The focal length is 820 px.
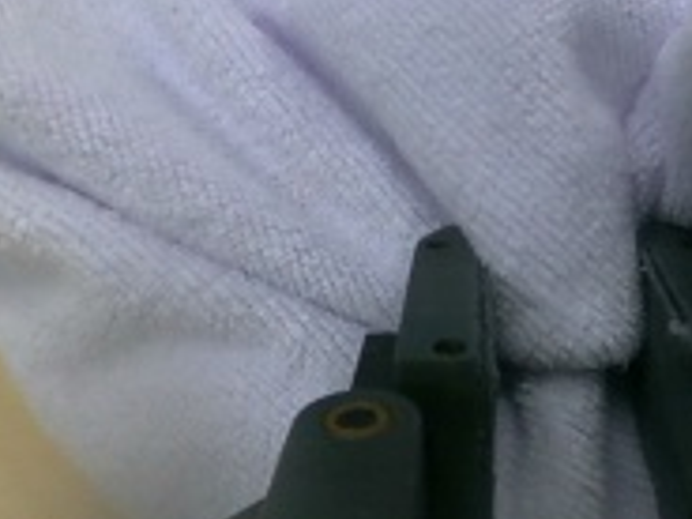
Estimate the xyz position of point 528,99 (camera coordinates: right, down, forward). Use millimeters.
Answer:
(22, -19, 96)

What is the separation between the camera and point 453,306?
0.281 ft

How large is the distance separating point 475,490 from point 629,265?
33 mm

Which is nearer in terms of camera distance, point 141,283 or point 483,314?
point 483,314

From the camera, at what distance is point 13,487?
0.142 meters

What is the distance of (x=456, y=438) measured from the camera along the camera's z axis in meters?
0.077

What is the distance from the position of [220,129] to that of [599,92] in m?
0.055

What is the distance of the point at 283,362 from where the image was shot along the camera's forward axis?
10.6cm

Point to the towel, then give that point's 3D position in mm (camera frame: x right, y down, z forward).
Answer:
[547, 171], at (24, -11, 94)

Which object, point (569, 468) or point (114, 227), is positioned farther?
point (114, 227)

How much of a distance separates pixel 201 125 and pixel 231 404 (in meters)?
0.042

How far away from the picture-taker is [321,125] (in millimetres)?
118

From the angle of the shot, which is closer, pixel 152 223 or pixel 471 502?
pixel 471 502

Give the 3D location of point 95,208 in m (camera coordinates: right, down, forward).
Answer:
(-0.033, -0.007, 0.119)

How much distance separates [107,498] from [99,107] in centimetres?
5.3

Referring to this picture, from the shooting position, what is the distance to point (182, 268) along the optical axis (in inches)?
4.48

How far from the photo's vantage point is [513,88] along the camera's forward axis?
97 mm

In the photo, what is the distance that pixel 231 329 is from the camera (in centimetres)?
11.1
